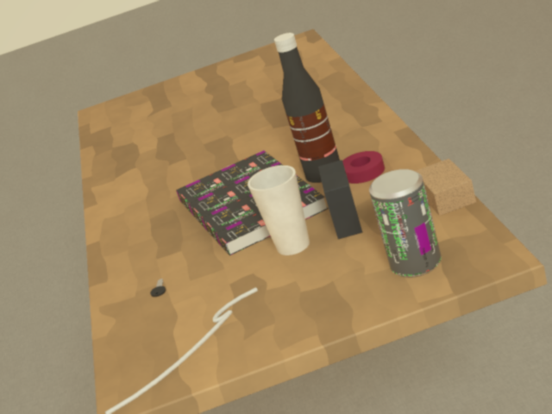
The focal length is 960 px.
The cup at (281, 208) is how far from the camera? 1.28 m
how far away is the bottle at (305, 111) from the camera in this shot 1.43 m
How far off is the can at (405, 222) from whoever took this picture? 1.15 m
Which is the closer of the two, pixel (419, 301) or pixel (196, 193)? pixel (419, 301)
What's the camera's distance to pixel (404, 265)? 1.18 m
